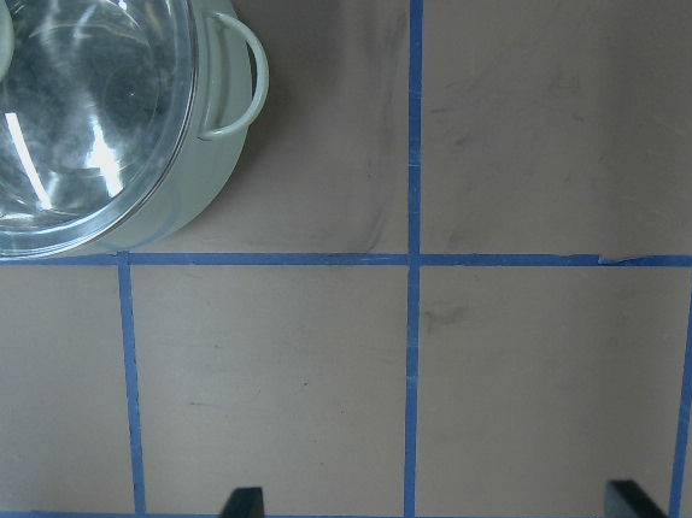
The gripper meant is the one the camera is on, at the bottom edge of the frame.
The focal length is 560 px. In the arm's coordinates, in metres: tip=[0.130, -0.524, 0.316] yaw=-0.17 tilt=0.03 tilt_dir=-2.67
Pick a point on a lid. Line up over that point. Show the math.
Lid: pixel (98, 81)
Spot straight below the gripper: (412, 317)
Error right in the image ≈ -0.214 m
Error up in the image ≈ 0.179 m
Image right, in the arm's axes = (cos(yaw), sin(yaw)) = (cos(-0.17), sin(-0.17)) = (0.986, -0.169)
Image up, in the arm's axes = (-sin(yaw), cos(yaw)) = (0.169, 0.986)
Move = error right · image right + error up · image up = -0.214 · (0.986, -0.169) + 0.179 · (0.169, 0.986) = (-0.181, 0.213) m
New position = tip + move = (0.130, -0.524) + (-0.181, 0.213) = (-0.051, -0.311) m
Length of the move = √((-0.181)² + 0.213²) = 0.280 m
Lined up before the move (within 0.02 m)? 0.280 ≥ 0.02, so no
